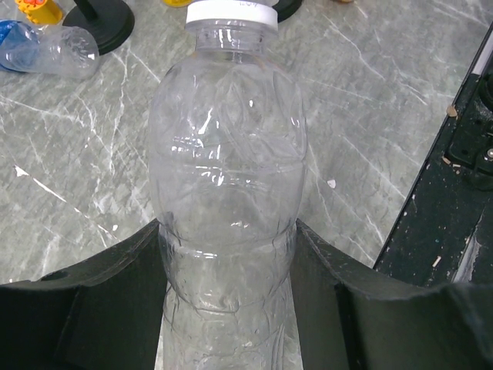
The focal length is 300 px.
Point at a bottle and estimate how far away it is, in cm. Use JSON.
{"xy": [60, 50], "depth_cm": 39.3}
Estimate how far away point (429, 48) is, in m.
0.367
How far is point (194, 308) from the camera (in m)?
0.100
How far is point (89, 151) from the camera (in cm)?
37.8
